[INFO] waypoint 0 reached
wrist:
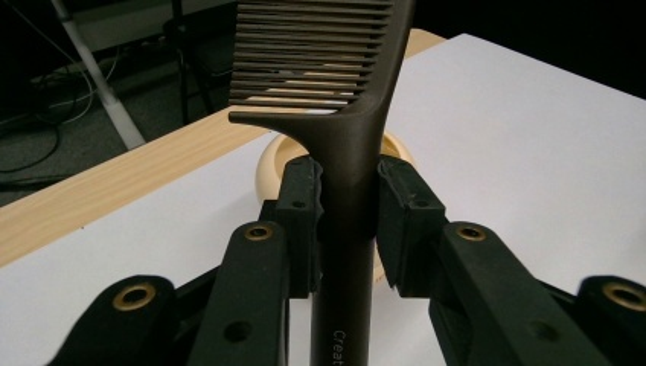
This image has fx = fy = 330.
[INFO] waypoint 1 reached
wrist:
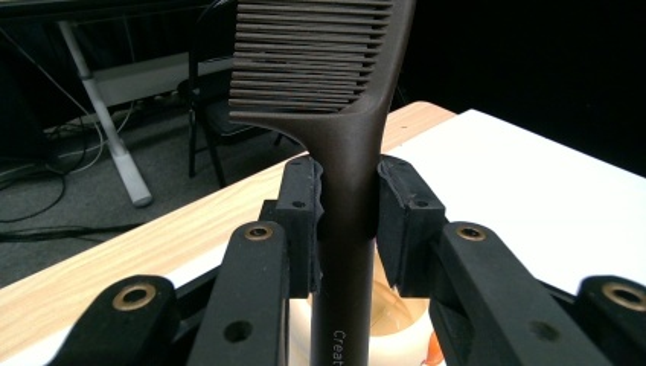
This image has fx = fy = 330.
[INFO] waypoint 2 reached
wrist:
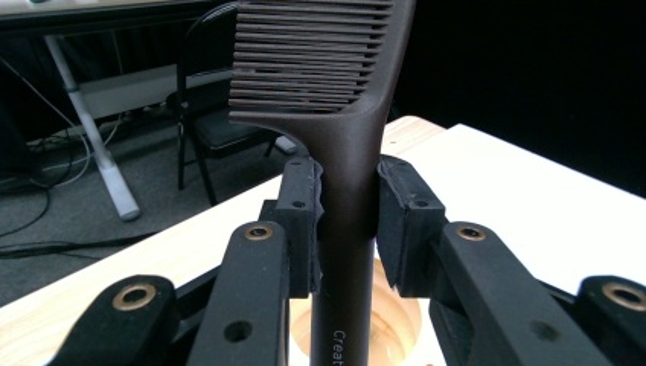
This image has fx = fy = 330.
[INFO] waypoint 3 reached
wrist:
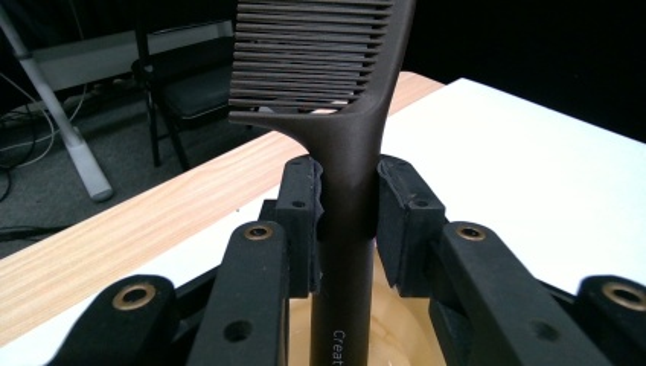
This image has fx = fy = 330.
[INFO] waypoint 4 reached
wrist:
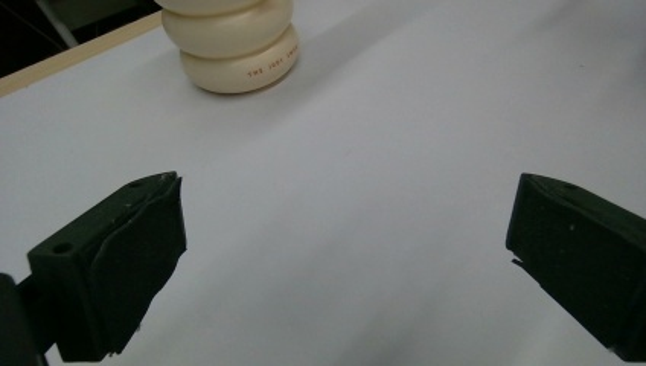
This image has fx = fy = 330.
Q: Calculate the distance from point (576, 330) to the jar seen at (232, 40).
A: The 3D distance between point (576, 330) and the jar seen at (232, 40) comes to 25.8 centimeters.
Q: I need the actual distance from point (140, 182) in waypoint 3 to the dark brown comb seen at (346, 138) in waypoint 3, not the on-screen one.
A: As the crow flies, point (140, 182) in waypoint 3 to the dark brown comb seen at (346, 138) in waypoint 3 is 134.6 centimeters.
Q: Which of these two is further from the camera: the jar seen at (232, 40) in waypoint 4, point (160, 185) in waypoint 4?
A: Given the jar seen at (232, 40) in waypoint 4 and point (160, 185) in waypoint 4, the farther one from the lens is the jar seen at (232, 40) in waypoint 4.
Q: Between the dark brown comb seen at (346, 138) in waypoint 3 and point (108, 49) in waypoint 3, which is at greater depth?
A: Out of the dark brown comb seen at (346, 138) in waypoint 3 and point (108, 49) in waypoint 3, the one further from the camera is point (108, 49) in waypoint 3.
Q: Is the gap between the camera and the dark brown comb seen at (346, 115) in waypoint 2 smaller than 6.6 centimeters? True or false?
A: False
